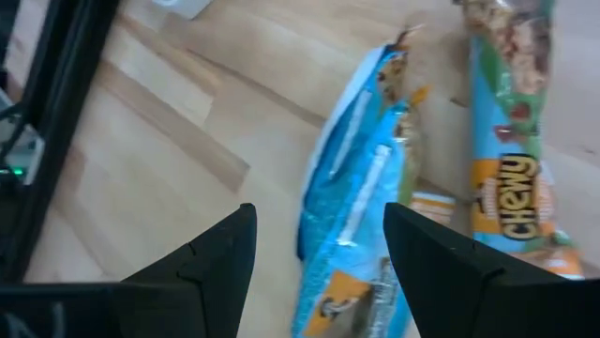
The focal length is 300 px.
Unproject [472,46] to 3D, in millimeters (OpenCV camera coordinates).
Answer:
(77, -53, 133)

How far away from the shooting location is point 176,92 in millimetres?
235

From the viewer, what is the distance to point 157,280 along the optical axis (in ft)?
0.189

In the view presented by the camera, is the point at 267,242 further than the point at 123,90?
No

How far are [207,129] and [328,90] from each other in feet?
0.310

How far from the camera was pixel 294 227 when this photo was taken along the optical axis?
0.186 metres

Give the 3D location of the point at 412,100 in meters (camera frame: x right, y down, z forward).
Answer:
(0.050, -0.028, 0.133)

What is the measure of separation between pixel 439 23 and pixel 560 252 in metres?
0.113

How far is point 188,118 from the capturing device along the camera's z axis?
22.9cm

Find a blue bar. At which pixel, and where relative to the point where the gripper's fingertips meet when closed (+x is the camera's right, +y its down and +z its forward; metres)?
(349, 221), offset (0.011, 0.005, 0.021)

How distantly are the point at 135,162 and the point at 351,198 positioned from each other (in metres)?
0.205

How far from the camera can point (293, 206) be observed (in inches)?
7.33

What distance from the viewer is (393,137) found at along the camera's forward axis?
12.4 centimetres

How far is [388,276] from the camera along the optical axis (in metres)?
0.134

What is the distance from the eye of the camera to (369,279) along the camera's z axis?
0.421 ft

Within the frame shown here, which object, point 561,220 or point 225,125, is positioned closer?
point 561,220

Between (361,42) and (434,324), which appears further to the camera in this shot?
(361,42)
